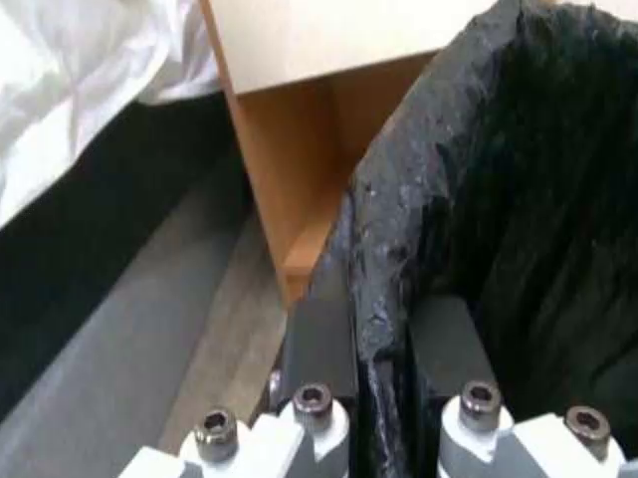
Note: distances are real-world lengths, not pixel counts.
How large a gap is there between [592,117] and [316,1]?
42.6 cm

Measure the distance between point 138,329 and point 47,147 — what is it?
0.822ft

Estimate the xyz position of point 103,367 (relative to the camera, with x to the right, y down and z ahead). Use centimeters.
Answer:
(-25.4, 11.4, 57.2)

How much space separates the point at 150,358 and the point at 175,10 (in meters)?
0.336

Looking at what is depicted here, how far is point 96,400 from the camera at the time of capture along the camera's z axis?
0.558 meters

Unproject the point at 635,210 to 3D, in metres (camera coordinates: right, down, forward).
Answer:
(0.124, -0.008, 0.190)

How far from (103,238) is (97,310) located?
6.3cm

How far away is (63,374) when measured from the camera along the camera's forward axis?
1.699ft

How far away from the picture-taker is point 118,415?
1.933ft

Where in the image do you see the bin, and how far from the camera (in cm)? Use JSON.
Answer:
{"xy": [622, 218], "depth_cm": 19.0}

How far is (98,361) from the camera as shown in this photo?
566mm

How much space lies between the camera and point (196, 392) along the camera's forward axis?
2.316 ft

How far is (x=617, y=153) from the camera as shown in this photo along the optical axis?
0.594ft

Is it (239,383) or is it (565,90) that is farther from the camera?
(239,383)

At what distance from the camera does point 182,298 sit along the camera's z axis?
0.751 m

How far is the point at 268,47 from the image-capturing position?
60.0 centimetres

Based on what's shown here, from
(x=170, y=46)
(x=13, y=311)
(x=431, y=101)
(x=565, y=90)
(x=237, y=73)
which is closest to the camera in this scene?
(x=431, y=101)

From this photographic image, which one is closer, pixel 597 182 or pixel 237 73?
pixel 597 182
